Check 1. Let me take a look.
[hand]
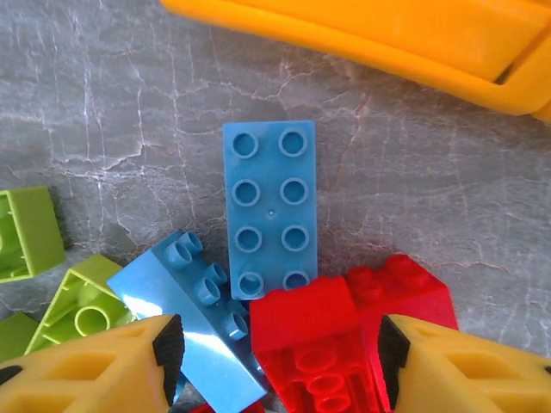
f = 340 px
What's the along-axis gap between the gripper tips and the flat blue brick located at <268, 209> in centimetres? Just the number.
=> 3.6
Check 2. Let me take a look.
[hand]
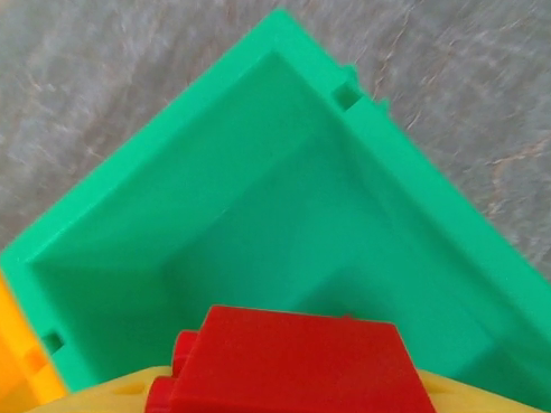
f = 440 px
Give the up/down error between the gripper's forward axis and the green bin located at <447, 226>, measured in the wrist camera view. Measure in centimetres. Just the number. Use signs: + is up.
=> +2.4
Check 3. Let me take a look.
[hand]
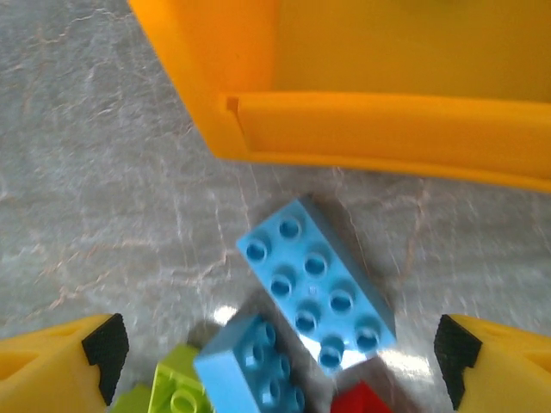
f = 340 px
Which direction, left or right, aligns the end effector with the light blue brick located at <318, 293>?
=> right
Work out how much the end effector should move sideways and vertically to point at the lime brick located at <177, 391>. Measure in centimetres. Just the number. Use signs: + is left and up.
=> [+4.6, -6.8]
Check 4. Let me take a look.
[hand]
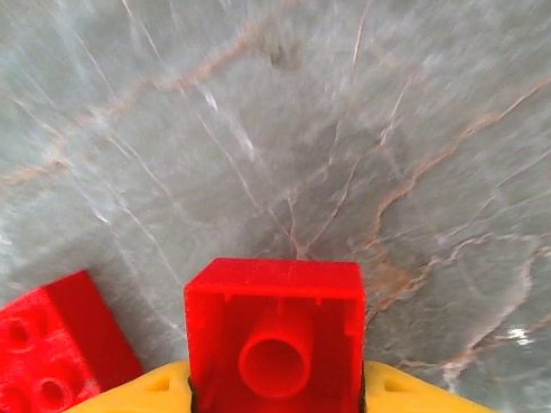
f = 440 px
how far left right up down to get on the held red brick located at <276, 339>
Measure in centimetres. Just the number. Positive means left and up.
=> [+0.2, +1.9]
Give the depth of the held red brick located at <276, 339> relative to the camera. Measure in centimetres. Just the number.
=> 7.9
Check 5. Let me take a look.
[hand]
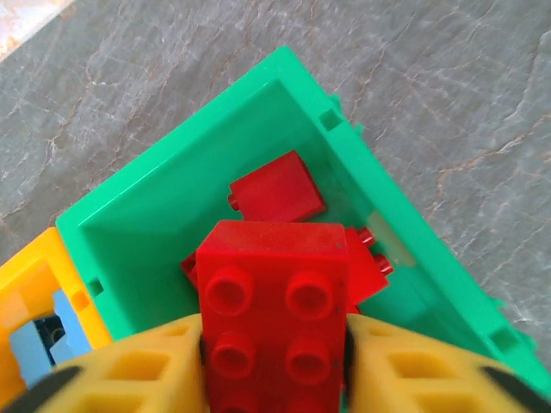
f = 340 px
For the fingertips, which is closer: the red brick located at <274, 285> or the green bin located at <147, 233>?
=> red brick
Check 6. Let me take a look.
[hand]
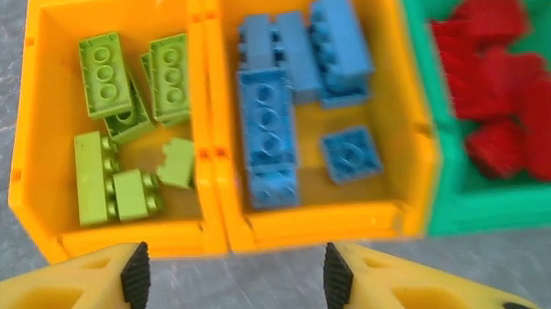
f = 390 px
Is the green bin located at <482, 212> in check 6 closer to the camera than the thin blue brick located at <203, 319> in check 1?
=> no
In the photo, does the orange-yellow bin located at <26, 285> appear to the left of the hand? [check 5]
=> yes
